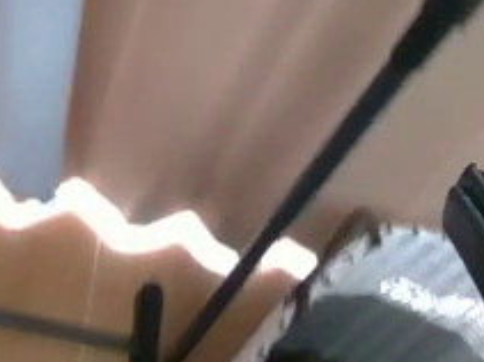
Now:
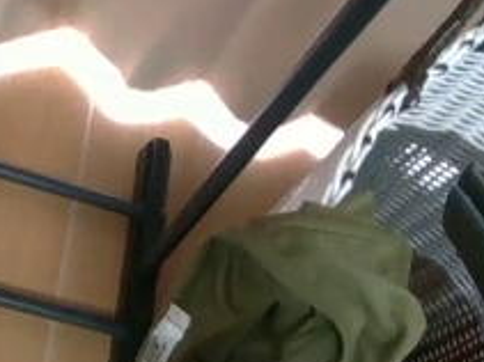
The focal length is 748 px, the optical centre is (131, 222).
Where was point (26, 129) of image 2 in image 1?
[41, 288]
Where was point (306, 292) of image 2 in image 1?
out of view
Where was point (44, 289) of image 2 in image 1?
out of view
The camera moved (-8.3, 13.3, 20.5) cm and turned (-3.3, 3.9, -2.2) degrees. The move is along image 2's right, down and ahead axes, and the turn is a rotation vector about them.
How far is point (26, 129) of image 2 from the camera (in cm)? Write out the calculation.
Match in image 1: (41, 288)
Lens distortion: small
Without the rotation = (41, 288) rotated by (3.3, -3.9, 2.2) degrees = (-12, 241)
Parallax in y = 241 - 129 = 112 px
Pixels from centre = 241 - 222 = 19 px
Depth = (focal length * move down - pixels from centre * move ahead) / parallax = (748 * 13.3 - 19 * 20.5) / 112 = (9948.4 - 389.5) / 112 = 9558.9 / 112 = 85.3 cm
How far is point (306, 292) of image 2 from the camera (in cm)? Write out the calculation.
Match in image 1: out of view, so can't triangulate
Estimated depth ~ 37.2 cm
